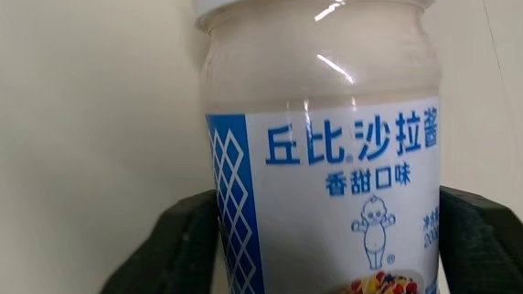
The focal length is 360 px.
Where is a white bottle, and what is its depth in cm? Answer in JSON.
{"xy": [320, 88], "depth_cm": 6.6}
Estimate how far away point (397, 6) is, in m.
0.073
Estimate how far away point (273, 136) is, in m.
0.069
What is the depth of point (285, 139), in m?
0.069
